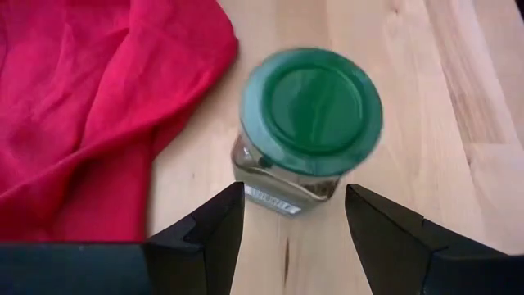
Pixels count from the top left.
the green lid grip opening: 4 cm
